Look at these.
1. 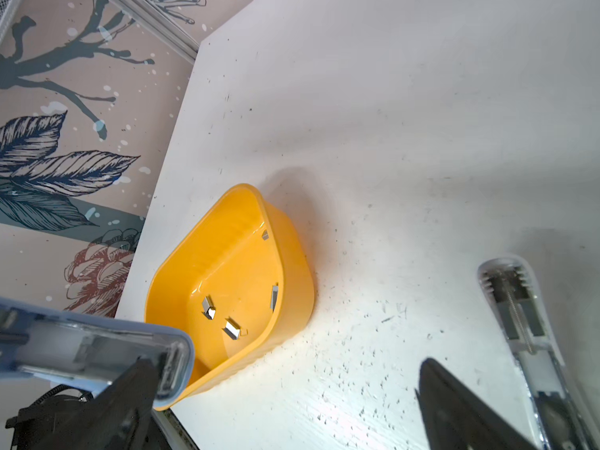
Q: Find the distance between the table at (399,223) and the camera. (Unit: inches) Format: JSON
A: {"value_in": 9.3}
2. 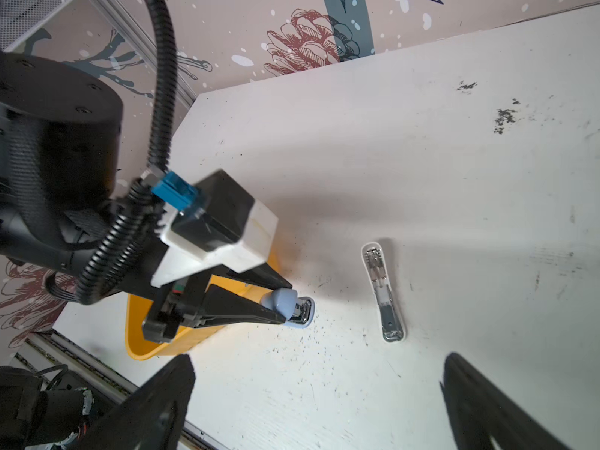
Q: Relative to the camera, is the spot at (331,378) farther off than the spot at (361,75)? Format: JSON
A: {"value": false}
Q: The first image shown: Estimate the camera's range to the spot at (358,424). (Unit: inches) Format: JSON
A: {"value_in": 8.5}
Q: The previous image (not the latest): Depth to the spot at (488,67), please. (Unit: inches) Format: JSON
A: {"value_in": 8.7}
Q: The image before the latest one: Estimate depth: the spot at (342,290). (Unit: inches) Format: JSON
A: {"value_in": 10.0}
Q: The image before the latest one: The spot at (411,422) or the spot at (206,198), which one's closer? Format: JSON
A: {"value": "spot at (411,422)"}
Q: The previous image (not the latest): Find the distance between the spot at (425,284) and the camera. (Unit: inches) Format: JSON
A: {"value_in": 8.3}
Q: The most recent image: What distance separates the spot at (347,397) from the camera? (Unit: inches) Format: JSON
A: {"value_in": 11.2}
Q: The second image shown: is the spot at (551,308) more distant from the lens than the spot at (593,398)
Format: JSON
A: {"value": true}
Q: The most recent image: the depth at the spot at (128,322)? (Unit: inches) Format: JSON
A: {"value_in": 15.7}
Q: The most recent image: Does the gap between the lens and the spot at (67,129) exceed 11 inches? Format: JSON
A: {"value": false}
